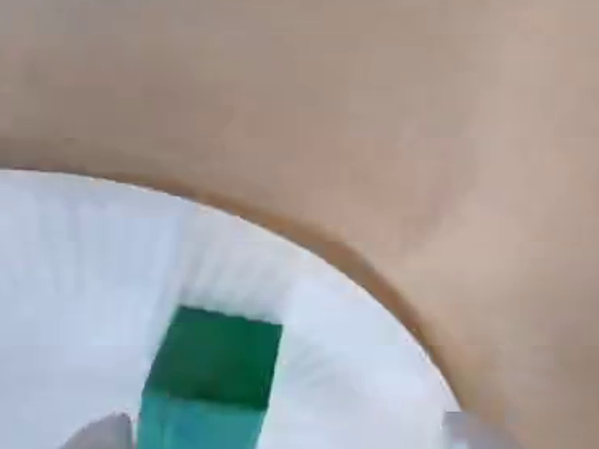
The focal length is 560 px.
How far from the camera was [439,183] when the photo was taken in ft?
0.388

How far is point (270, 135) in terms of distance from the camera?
0.113m

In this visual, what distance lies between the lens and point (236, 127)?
112 mm

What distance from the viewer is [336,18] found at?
102 mm

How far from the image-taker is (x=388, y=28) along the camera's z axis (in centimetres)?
10.3

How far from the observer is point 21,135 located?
0.355 feet

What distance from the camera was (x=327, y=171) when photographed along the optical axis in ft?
0.382

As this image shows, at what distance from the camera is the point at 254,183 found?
11.7 centimetres

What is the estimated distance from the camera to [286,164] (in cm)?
11.6
